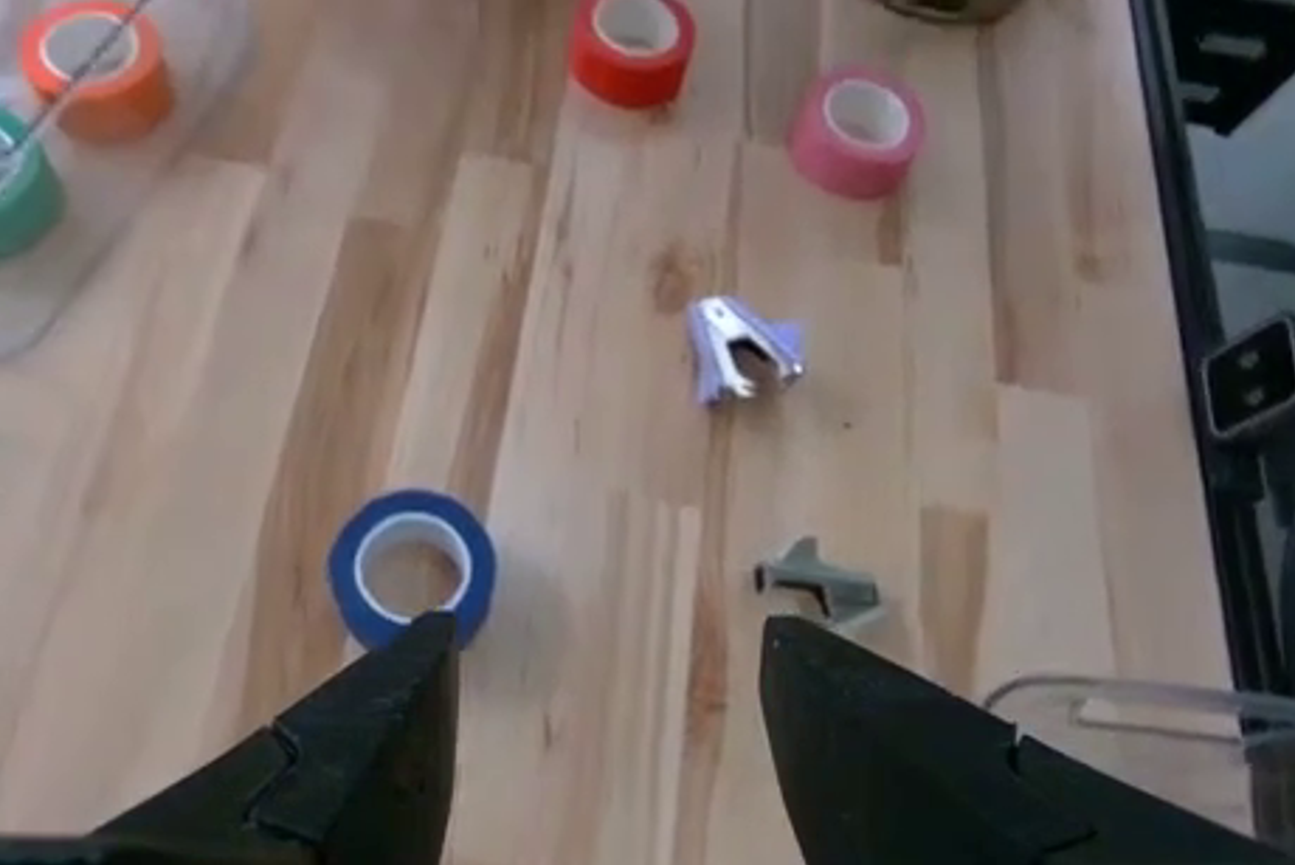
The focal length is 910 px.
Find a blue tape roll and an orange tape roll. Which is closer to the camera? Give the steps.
Blue tape roll: pixel (406, 517), depth: about 34.2 cm
Orange tape roll: pixel (119, 100), depth: about 41.2 cm
Comparison: 34.2 < 41.2
Answer: blue tape roll
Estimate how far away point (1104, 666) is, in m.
0.37
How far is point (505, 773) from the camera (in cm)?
33.3
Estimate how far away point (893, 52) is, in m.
0.50
